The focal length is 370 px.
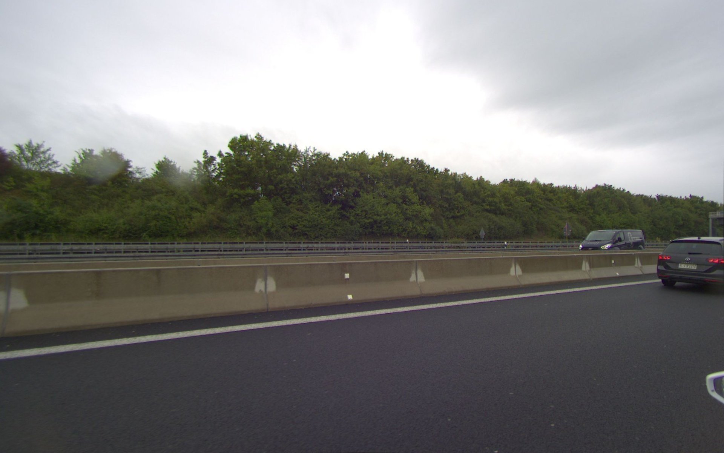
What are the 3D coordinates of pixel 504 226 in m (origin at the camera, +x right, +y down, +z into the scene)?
(24.19, -0.42, 64.21)

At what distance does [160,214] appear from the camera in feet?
130

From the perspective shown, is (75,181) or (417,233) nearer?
(75,181)

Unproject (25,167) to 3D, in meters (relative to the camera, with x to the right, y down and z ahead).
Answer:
(-37.76, -6.60, 41.36)

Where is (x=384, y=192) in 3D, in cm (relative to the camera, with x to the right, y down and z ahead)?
(295, -530, 5622)

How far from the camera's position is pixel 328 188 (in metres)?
49.7

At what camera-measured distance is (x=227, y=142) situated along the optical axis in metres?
47.4

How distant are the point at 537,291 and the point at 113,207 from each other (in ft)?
146

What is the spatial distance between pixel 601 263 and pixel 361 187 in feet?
135

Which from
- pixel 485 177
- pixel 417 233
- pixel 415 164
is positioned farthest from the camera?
pixel 485 177

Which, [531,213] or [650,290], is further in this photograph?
[531,213]

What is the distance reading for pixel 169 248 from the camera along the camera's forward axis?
22247mm

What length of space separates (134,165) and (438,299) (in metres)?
48.9

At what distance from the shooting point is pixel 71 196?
39.8 m

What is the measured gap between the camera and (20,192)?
37.1 meters

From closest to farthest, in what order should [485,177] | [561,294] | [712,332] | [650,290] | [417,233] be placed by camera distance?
[712,332] < [561,294] < [650,290] < [417,233] < [485,177]

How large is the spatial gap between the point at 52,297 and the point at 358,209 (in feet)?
147

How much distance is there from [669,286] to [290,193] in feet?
143

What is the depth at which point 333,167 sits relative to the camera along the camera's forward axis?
162 feet

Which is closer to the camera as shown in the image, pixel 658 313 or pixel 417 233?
pixel 658 313

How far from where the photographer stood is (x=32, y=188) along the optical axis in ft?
123

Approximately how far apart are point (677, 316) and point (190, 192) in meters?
46.6

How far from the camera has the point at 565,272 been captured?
37.8 feet
